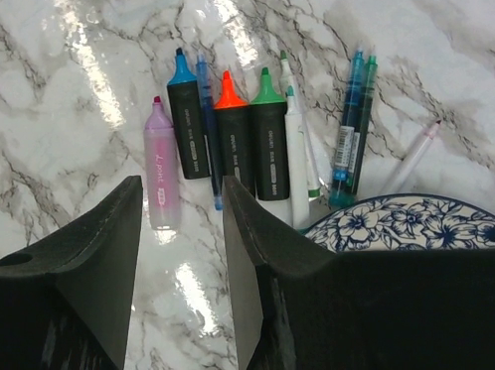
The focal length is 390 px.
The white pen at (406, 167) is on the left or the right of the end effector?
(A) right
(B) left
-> (A)
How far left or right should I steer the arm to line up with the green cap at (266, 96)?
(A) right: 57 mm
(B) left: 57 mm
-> (A)
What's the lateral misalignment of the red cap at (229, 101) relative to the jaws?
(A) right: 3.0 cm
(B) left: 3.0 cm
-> (A)
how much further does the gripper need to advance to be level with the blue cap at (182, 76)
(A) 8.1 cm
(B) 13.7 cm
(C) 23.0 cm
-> (B)
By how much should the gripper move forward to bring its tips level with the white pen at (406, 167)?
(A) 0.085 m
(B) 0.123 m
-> (A)
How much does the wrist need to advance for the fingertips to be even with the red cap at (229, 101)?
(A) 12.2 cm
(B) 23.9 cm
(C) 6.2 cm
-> (A)
